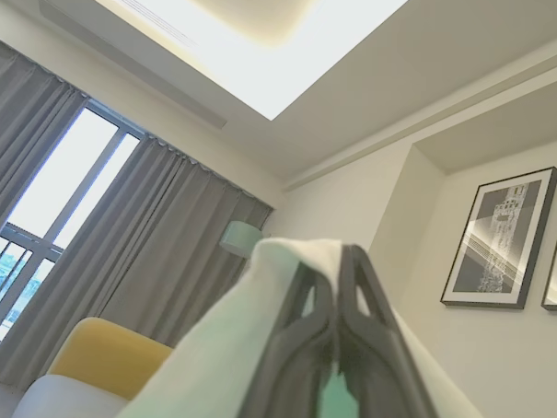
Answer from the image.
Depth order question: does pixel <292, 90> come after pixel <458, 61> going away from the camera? Yes
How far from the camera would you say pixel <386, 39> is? About 2.11 metres
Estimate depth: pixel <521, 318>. About 1.46 metres
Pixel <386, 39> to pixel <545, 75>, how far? About 0.76 metres
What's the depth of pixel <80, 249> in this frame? About 3.43 metres
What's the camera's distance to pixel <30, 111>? About 3.46 metres
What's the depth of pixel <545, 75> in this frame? About 1.64 metres
